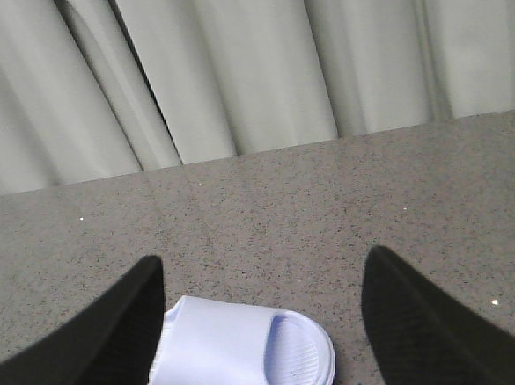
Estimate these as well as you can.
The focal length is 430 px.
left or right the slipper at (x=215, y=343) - left
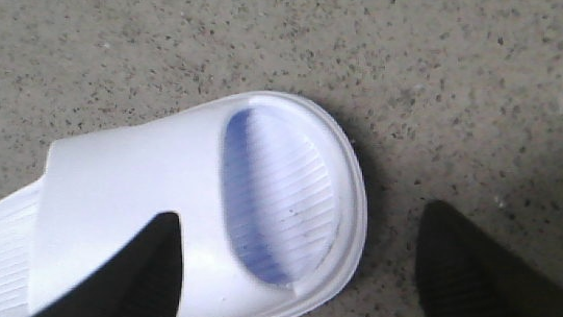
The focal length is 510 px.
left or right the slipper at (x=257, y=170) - left
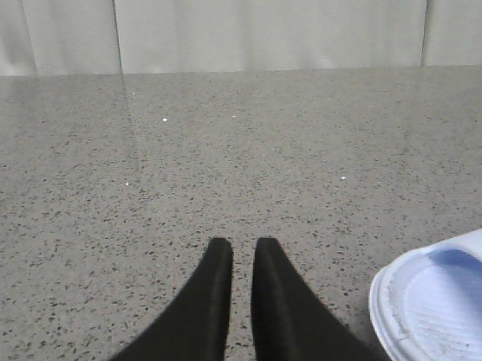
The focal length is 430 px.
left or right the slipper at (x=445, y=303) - right
